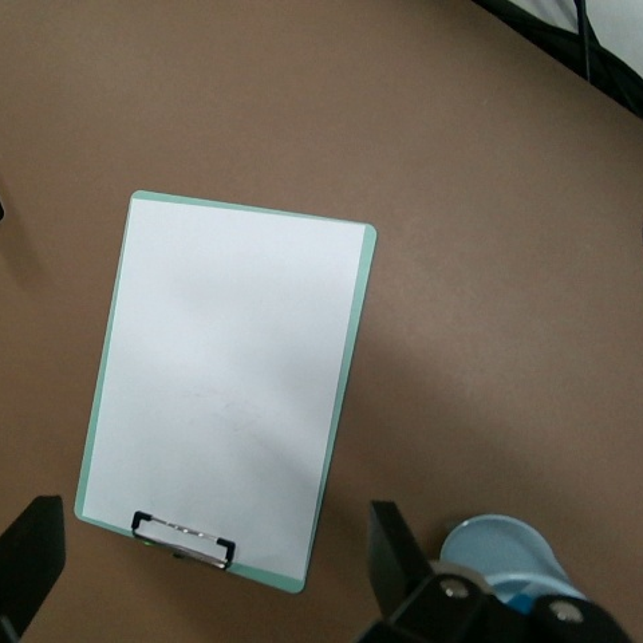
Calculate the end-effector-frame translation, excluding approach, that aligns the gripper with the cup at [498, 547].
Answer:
Approximately 17.3 centimeters to the right and 10.7 centimeters down.
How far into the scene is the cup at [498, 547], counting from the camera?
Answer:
Around 33.9 centimeters.
